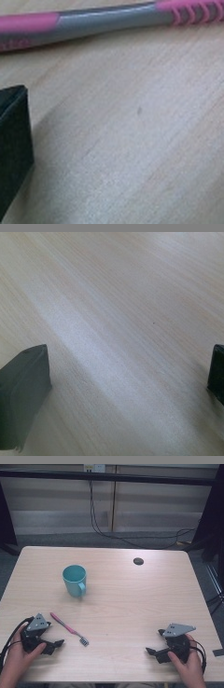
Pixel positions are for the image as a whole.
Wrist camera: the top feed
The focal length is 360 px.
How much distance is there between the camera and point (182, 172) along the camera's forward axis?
99 millimetres

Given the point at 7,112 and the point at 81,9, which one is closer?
the point at 7,112

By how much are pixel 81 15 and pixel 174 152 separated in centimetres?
5.2

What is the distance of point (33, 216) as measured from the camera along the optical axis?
9.7cm

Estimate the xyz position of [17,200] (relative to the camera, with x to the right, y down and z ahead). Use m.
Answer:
(-0.025, 0.023, 0.099)

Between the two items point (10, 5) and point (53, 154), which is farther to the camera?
point (10, 5)

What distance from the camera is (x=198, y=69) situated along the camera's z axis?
0.367 feet

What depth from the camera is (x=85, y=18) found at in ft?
0.368

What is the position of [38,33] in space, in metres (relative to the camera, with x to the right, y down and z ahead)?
(-0.023, -0.025, 0.112)

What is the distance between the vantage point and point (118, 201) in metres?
0.097

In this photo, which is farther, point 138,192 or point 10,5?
point 10,5

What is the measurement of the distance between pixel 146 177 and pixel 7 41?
0.197 feet

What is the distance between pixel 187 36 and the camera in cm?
11.7

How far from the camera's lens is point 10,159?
3.16 inches

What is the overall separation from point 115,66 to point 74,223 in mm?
49

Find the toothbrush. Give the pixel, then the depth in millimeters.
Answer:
[154, 13], 113 millimeters

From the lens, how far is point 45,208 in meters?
0.098

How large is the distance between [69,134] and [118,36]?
3.8 centimetres
